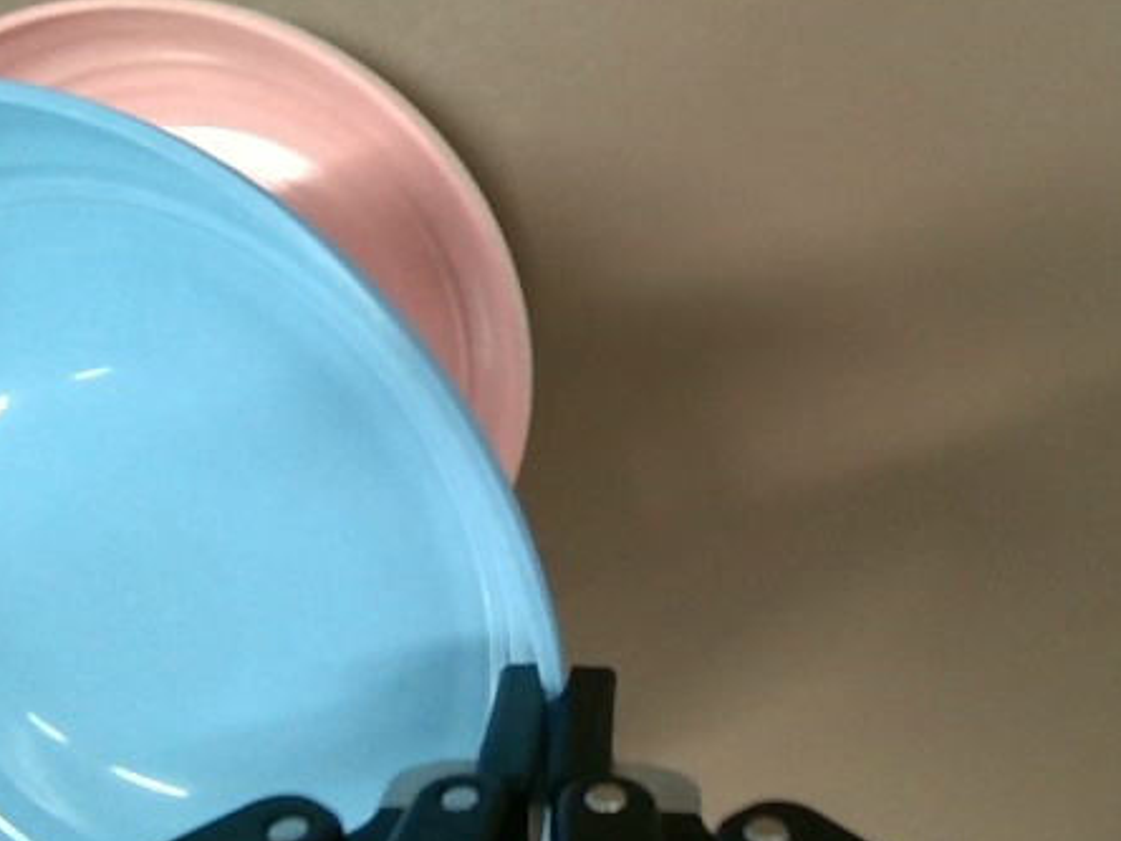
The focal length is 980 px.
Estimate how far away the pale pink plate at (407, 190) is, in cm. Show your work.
Physical size ≈ 14.6 cm
Edge pixels: (37, 6), (528, 334)
Size in the image = sqrt((528 - 37)^2 + (334 - 6)^2) = 590 px
Depth = focal length * physical size / size in the image = 980 * 14.6 / 590 = 24.3 cm
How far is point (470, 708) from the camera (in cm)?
18.7
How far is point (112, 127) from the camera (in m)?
0.156
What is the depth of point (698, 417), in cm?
29.5
